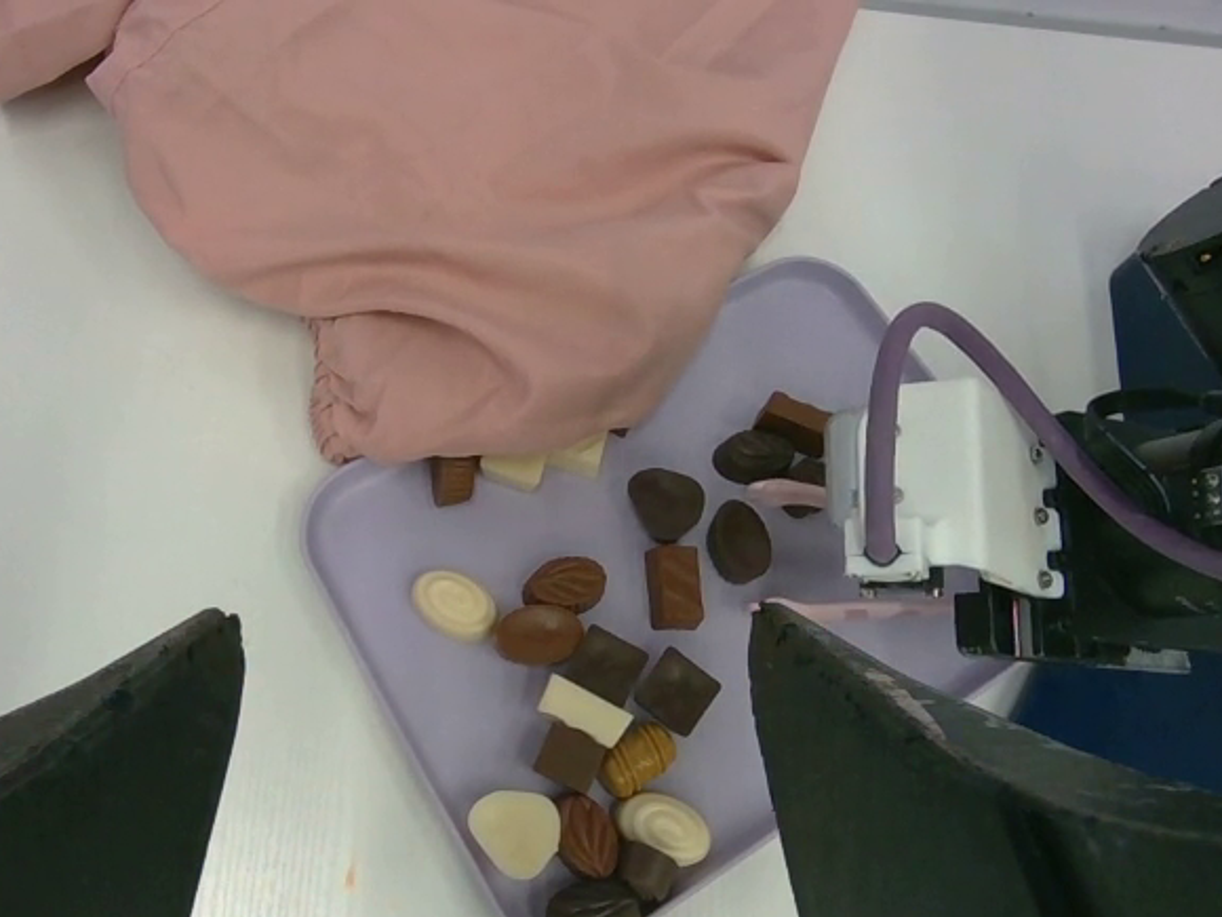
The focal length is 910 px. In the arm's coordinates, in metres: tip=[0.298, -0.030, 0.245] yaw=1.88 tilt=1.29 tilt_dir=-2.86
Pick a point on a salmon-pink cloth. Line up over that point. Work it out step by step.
Salmon-pink cloth: pixel (475, 178)
Spot straight below the gripper: (452, 785)
Error right in the image ≈ 0.006 m
Error up in the image ≈ 0.261 m
Image right, in the arm's axes = (cos(yaw), sin(yaw)) = (cos(1.88), sin(1.88)) = (-0.304, 0.953)
Image up, in the arm's axes = (-sin(yaw), cos(yaw)) = (-0.953, -0.304)
Move = error right · image right + error up · image up = 0.006 · (-0.304, 0.953) + 0.261 · (-0.953, -0.304) = (-0.251, -0.074) m
Goal = tip + move = (0.298, -0.030) + (-0.251, -0.074) = (0.047, -0.104) m
Distance to move = √((-0.251)² + (-0.074)²) = 0.262 m
Lined up before the move (within 0.02 m)? 0.262 ≥ 0.02, so no
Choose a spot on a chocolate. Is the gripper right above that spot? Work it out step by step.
Chocolate: pixel (666, 496)
Spot straight below the gripper: (452, 785)
Error right in the image ≈ 0.090 m
Error up in the image ≈ 0.117 m
Image right, in the arm's axes = (cos(yaw), sin(yaw)) = (cos(1.88), sin(1.88)) = (-0.304, 0.953)
Image up, in the arm's axes = (-sin(yaw), cos(yaw)) = (-0.953, -0.304)
Move = error right · image right + error up · image up = 0.090 · (-0.304, 0.953) + 0.117 · (-0.953, -0.304) = (-0.139, 0.050) m
Goal = tip + move = (0.298, -0.030) + (-0.139, 0.050) = (0.159, 0.020) m
Distance to move = √((-0.139)² + 0.050²) = 0.148 m
Lined up (within 0.02 m)? 0.148 ≥ 0.02, so no
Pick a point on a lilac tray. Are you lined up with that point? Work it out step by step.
Lilac tray: pixel (797, 327)
Spot straight below the gripper: (452, 785)
Error right in the image ≈ 0.170 m
Error up in the image ≈ 0.220 m
Image right, in the arm's axes = (cos(yaw), sin(yaw)) = (cos(1.88), sin(1.88)) = (-0.304, 0.953)
Image up, in the arm's axes = (-sin(yaw), cos(yaw)) = (-0.953, -0.304)
Move = error right · image right + error up · image up = 0.170 · (-0.304, 0.953) + 0.220 · (-0.953, -0.304) = (-0.261, 0.095) m
Goal = tip + move = (0.298, -0.030) + (-0.261, 0.095) = (0.037, 0.065) m
Distance to move = √((-0.261)² + 0.095²) = 0.278 m
Lined up (within 0.02 m)? 0.278 ≥ 0.02, so no
